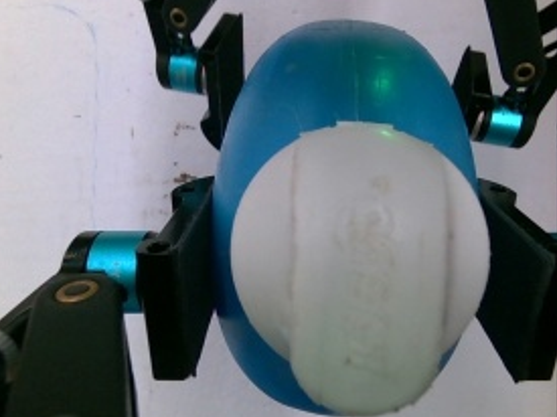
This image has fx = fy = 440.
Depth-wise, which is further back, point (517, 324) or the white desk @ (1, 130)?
the white desk @ (1, 130)
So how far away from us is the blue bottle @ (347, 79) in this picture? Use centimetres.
8.1 centimetres
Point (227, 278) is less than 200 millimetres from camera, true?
yes
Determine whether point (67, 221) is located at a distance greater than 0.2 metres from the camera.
yes
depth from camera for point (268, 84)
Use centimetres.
8.8 centimetres
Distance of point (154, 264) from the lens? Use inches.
3.0 inches
